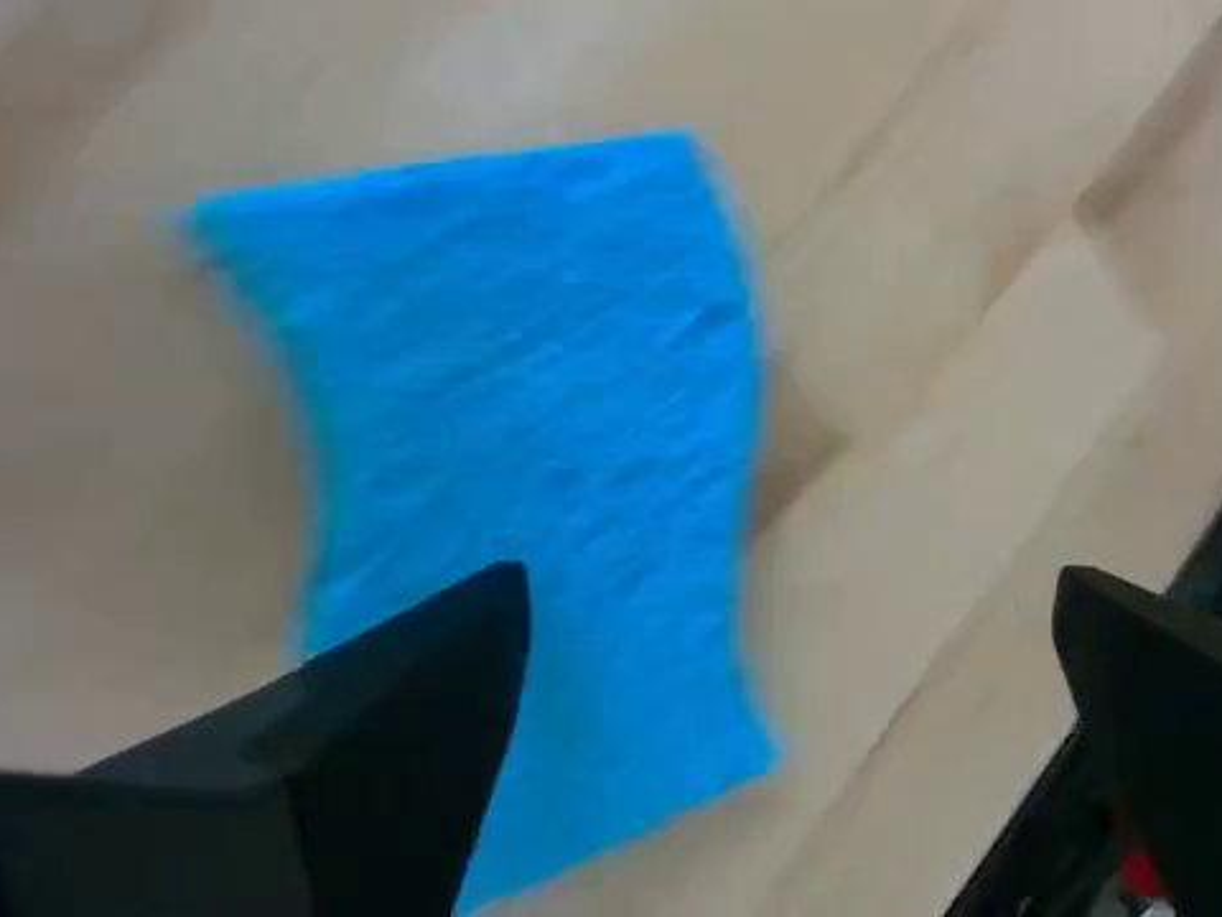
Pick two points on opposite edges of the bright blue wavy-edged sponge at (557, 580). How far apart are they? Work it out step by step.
Actual size ~ 10.7 cm
Opposite edges: (447, 161), (627, 841)
Size in pixels = sqrt((627 - 447)**2 + (841 - 161)**2) = 703 px
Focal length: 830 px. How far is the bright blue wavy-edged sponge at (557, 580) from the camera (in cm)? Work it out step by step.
Distance = focal length * actual size / size in pixels = 830 * 10.7 / 703 = 12.6 cm
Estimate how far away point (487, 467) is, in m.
0.115
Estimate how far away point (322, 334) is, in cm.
10.4
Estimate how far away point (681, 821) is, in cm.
15.8
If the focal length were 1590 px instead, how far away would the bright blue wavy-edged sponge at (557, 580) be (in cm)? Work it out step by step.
Distance = focal length * actual size / size in pixels = 1590 * 10.7 / 703 = 24.2 cm
